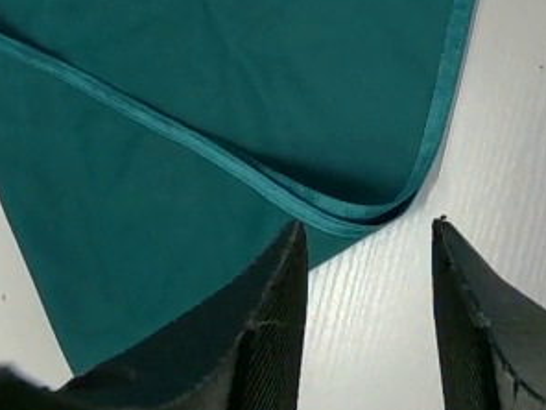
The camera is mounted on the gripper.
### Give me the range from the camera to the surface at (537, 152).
276 mm.

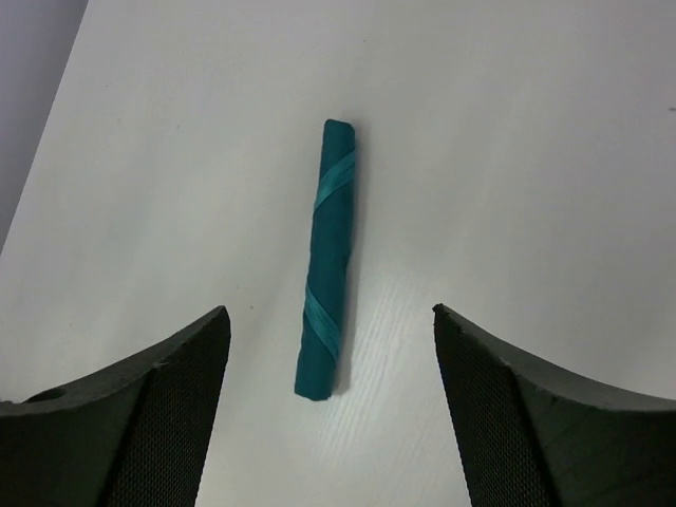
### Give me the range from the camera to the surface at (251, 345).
426 mm.

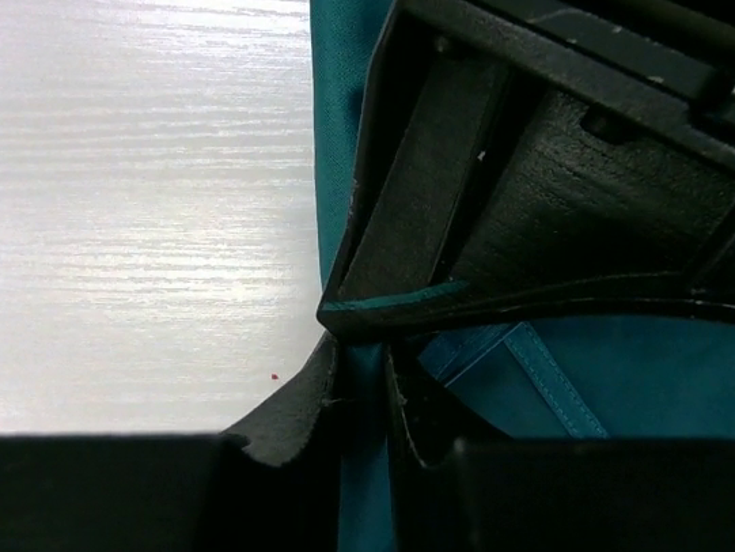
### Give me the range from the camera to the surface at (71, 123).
142 mm.

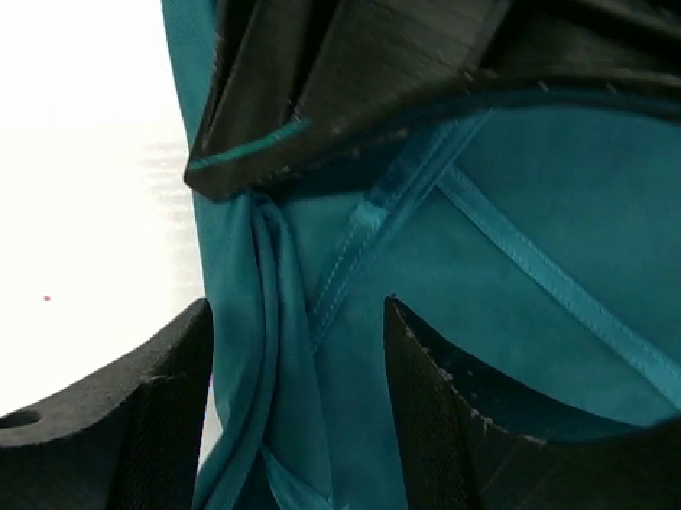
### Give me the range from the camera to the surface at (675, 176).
197 mm.

